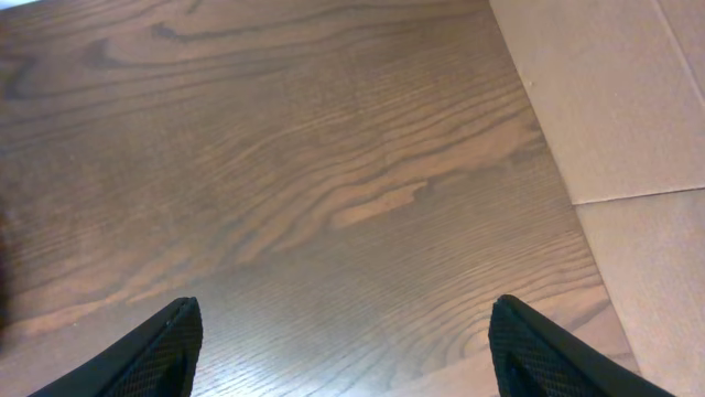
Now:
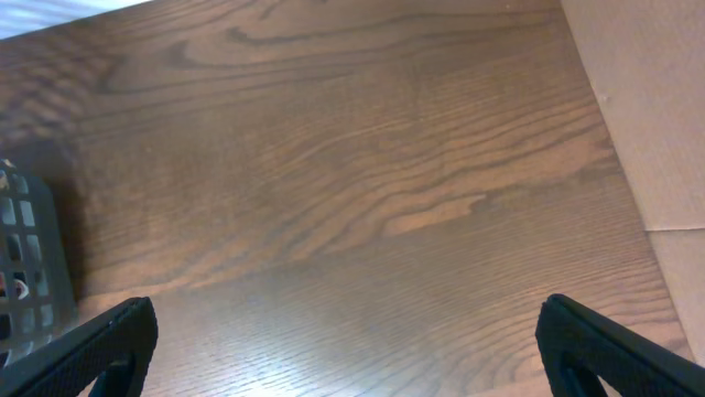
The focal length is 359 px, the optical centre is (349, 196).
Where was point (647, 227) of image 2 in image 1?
[573, 201]
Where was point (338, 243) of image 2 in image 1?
[286, 240]
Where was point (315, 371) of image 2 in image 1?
[272, 371]
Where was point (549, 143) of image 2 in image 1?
[482, 128]
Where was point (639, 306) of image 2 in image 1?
[570, 274]
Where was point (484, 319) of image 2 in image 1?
[433, 301]
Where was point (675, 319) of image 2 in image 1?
[601, 282]
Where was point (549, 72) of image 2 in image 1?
[478, 59]
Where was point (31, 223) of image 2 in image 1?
out of view
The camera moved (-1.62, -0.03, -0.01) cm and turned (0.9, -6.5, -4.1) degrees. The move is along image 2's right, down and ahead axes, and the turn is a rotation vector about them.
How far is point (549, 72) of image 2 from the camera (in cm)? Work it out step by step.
Match in image 1: (478, 59)
Lens distortion: small
Without the rotation = (478, 59) rotated by (-0.9, 6.5, 4.1) degrees = (535, 70)
Shift in x = 535 - 549 = -14 px
Pixels from centre = 535 - 349 = 186 px
Depth = (focal length · move right - pixels from centre · move ahead) / shift = (359 · (-1.62) - 186 · (-0.01)) / (-14) = (-581.58 - (-1.86)) / (-14) = -579.72 / (-14) = 41.4 cm
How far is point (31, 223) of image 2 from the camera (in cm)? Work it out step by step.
Match in image 1: out of view, so can't triangulate
Depth by eye ≈ 36.7 cm
